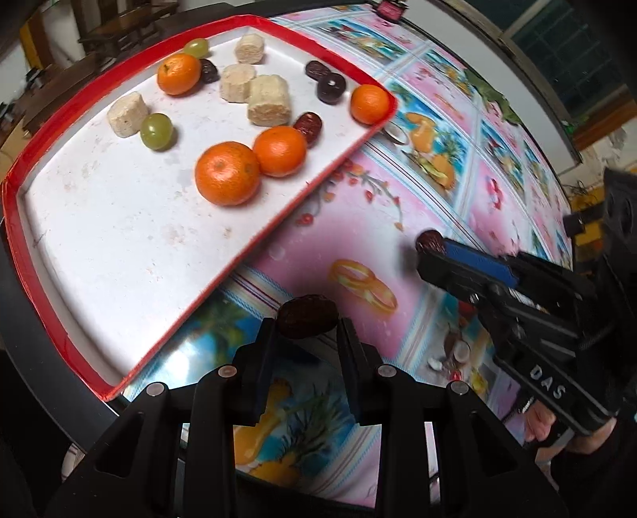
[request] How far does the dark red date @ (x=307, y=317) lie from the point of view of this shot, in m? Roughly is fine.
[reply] 0.12 meters.
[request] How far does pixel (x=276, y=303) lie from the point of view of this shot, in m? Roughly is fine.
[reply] 0.14 meters.
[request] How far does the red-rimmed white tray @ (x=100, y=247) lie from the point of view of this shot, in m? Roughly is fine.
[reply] 0.11 meters.
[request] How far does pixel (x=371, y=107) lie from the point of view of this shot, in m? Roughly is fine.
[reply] 0.16 meters.
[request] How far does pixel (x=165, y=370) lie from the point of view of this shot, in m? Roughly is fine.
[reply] 0.11 meters.
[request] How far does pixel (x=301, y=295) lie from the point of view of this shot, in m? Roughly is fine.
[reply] 0.14 meters.
